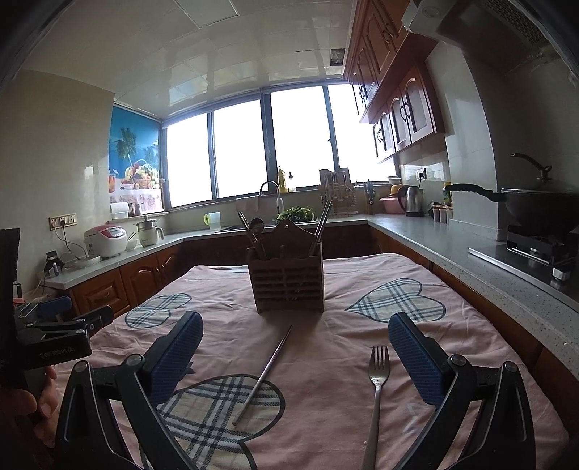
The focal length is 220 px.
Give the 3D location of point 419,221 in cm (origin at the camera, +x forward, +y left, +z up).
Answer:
(113.9, -72.1, 15.4)

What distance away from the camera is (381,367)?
0.793ft

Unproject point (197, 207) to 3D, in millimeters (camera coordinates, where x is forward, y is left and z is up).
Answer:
(2182, 1023, 428)

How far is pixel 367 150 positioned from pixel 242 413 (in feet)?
7.64

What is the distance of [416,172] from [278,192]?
123.0 cm

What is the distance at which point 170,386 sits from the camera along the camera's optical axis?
0.221 feet

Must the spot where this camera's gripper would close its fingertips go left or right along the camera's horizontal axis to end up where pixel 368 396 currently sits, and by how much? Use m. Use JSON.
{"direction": "right", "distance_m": 0.083}

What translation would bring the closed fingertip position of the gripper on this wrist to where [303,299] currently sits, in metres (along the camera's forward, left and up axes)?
(0.306, -0.016, -0.065)

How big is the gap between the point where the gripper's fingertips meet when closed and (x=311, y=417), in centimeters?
15.7

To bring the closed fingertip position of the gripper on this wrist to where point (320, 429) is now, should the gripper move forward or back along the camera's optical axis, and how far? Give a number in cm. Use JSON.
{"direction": "forward", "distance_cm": 4.1}

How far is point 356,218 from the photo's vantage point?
157.7cm

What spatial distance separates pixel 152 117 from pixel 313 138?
1948mm

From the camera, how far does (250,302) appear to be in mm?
501

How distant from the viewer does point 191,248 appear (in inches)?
64.92

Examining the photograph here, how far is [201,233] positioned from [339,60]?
6.631 ft

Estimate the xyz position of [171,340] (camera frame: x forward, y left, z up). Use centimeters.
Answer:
(7.8, 5.2, -3.9)

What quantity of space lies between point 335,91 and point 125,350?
102.66 inches

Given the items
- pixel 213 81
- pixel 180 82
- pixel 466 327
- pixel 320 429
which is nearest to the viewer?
pixel 320 429

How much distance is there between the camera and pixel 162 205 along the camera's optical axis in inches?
90.73

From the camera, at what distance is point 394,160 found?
1992 mm

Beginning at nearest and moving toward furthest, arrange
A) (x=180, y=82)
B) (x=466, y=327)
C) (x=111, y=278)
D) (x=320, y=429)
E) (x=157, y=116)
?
(x=320, y=429) → (x=466, y=327) → (x=111, y=278) → (x=180, y=82) → (x=157, y=116)

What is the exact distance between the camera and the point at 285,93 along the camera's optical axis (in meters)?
2.00

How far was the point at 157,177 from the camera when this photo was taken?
7.130ft

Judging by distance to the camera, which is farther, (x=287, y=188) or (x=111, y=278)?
(x=287, y=188)

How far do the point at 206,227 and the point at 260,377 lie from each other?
214.1cm

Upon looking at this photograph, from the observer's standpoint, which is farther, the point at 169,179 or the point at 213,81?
the point at 169,179

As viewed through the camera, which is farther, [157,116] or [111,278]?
[157,116]
